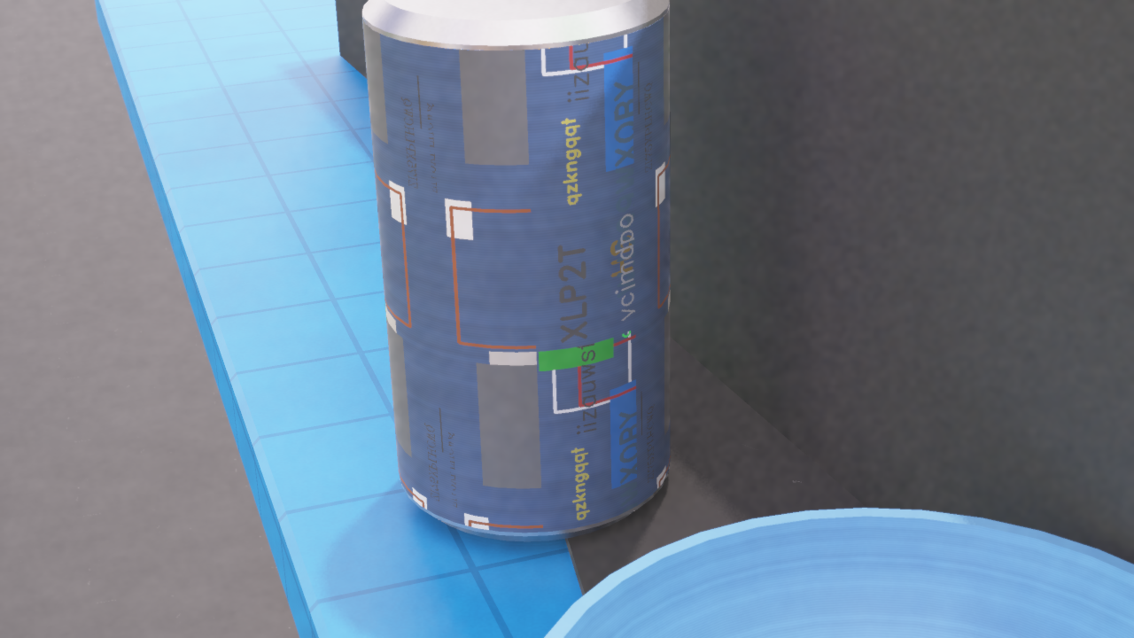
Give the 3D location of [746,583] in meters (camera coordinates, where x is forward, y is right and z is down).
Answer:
(0.317, 0.034, 0.050)

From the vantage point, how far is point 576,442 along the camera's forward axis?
0.37 metres

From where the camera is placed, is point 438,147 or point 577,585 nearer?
point 438,147

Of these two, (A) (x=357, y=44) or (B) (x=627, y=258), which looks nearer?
(B) (x=627, y=258)

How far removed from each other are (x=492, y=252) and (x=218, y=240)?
0.778 feet

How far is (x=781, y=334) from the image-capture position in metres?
0.42

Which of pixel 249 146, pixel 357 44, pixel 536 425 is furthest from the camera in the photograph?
pixel 357 44

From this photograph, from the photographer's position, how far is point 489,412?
14.51 inches

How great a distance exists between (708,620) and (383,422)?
15.5 cm

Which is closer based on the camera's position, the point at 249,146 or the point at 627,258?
the point at 627,258

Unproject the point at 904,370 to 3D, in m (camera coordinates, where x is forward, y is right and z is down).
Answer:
(0.369, 0.074, 0.011)

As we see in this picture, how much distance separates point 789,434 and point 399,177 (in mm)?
129

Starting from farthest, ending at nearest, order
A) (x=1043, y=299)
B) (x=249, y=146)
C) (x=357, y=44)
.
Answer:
(x=357, y=44) → (x=249, y=146) → (x=1043, y=299)

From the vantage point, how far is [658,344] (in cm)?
38.1

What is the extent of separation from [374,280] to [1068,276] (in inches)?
10.63

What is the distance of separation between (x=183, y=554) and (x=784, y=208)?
1745 millimetres

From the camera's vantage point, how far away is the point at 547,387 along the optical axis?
1.198 ft

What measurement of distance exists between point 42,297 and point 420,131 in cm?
254.5

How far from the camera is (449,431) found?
37.5cm

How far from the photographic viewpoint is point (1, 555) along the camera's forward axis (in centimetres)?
205.2

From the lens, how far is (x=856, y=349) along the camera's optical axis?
386 mm

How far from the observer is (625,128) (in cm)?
34.9

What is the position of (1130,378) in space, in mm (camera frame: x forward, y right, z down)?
(299, 100, 11)
